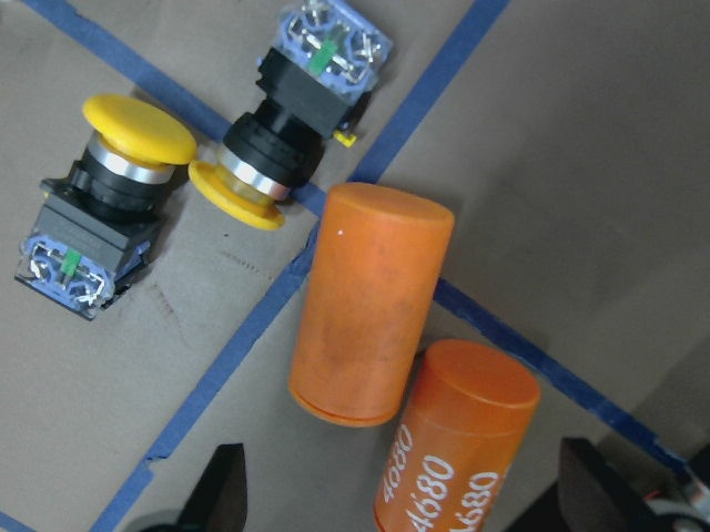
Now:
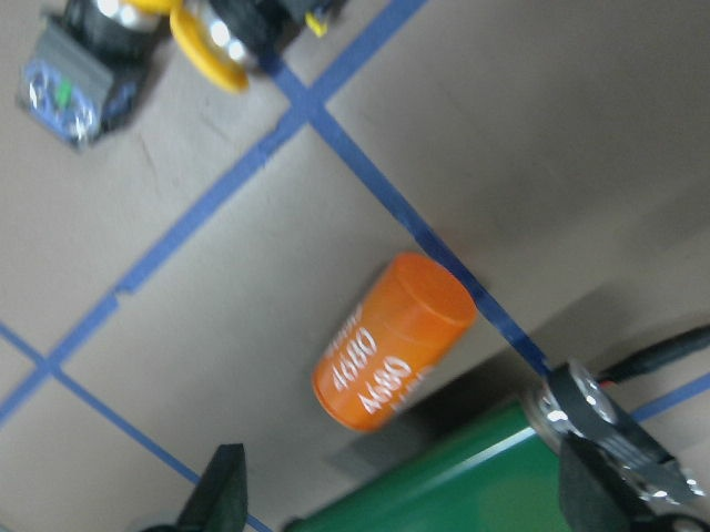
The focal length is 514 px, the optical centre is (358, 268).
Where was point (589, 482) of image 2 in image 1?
on the gripper
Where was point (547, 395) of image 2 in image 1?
[702, 492]
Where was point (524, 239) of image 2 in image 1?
[603, 309]
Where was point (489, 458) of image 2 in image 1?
out of view
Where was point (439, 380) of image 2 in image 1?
[540, 487]
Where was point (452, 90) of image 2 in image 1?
[491, 167]
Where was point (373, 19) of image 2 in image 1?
[392, 113]
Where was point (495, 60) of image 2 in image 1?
[532, 127]
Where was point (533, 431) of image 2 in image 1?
out of view
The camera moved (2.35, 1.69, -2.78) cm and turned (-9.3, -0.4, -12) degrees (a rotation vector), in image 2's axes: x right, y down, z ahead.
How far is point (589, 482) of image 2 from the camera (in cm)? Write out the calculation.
In image 1: it moves with the camera, so can't triangulate
Depth ≈ 12.4 cm
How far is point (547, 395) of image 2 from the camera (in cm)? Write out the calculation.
In image 1: (702, 492)
Lens distortion: small
Without the rotation = (702, 492) rotated by (9.3, 0.4, 12) degrees = (642, 461)
Disparity in x = 642 - 547 = 95 px
Pixels from centre = 642 - 358 = 284 px
Depth = (focal length * move right - pixels from centre * move ahead) / disparity = (514 * 2.35 - 284 * (-2.78)) / 95 = (1207.9 - (-789.52)) / 95 = 1997.42 / 95 = 21.0 cm
